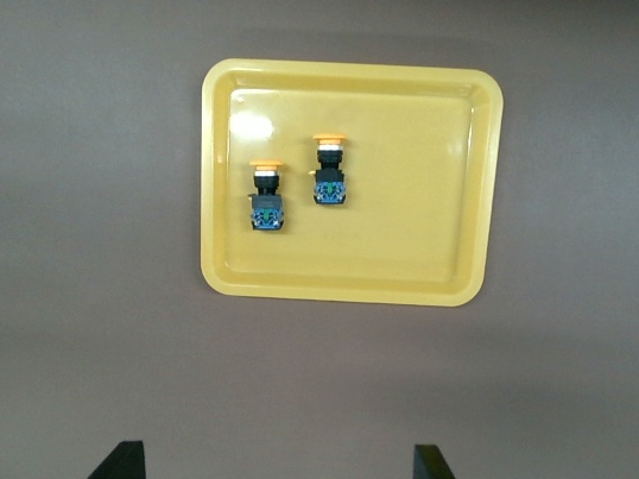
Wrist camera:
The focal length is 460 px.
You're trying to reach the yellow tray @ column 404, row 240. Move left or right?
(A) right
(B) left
A
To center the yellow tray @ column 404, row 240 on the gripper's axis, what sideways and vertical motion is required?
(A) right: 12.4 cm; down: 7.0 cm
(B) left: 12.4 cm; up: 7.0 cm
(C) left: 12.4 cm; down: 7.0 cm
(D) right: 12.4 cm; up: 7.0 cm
D
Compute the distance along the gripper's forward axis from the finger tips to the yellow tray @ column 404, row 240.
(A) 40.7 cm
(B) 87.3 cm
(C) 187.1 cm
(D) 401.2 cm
A
